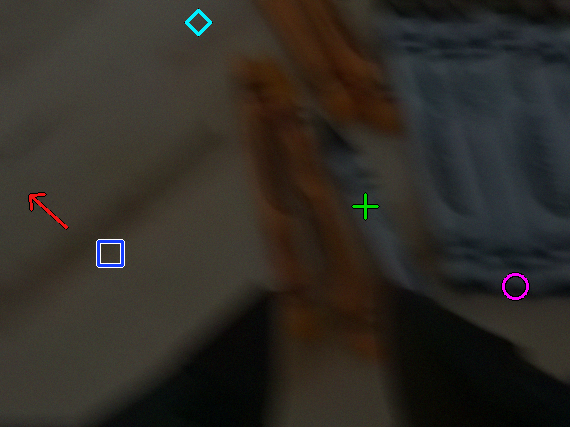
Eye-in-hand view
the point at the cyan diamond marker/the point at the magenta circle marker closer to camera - the point at the magenta circle marker
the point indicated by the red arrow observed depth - 18 centimeters
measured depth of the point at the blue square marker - 17 centimeters
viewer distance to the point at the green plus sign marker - 16 centimeters
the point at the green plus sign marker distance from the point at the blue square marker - 8 centimeters
